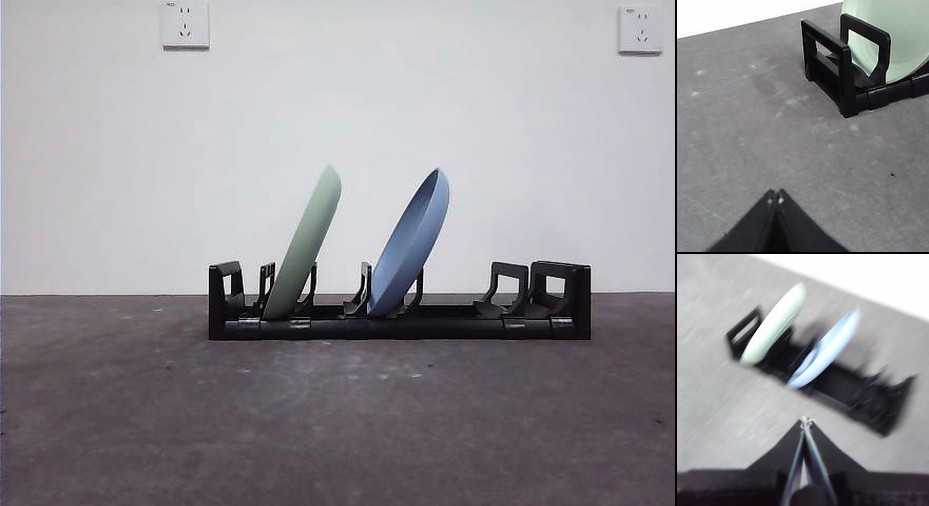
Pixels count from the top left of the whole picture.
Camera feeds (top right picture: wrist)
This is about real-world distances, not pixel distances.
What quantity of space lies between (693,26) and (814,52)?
1.129 ft

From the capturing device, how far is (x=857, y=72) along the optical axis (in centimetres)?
42.7

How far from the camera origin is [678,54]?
619mm

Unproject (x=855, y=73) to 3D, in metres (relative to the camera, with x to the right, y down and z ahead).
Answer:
(0.060, -0.060, 0.423)

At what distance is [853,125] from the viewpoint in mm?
384

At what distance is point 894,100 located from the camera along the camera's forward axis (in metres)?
0.414

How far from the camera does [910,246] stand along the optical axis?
25.4cm

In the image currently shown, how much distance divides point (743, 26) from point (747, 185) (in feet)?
1.536

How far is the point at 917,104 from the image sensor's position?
0.409 metres

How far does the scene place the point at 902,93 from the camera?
16.32 inches

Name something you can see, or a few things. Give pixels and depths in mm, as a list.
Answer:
- green plate (908, 6): 422 mm

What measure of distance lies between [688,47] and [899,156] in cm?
45.5

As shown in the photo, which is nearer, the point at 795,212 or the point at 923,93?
the point at 795,212

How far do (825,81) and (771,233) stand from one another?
13.79 inches

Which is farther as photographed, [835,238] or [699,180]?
[699,180]

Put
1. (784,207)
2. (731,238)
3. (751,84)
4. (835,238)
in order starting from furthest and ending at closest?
1. (751,84)
2. (835,238)
3. (784,207)
4. (731,238)

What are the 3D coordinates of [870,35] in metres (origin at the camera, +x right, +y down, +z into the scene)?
(0.074, -0.100, 0.408)

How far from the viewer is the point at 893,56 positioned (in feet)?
1.395
